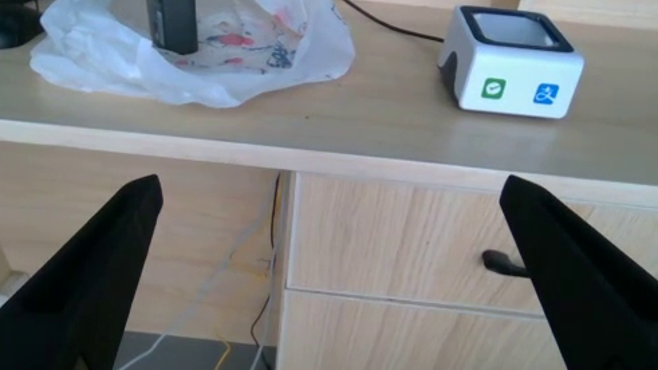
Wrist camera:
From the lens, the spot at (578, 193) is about 33 cm away.
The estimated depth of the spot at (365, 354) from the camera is 46 cm.
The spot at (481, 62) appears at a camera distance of 38 cm.
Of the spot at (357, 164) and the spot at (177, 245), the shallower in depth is the spot at (357, 164).
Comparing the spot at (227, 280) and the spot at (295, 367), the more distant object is the spot at (227, 280).
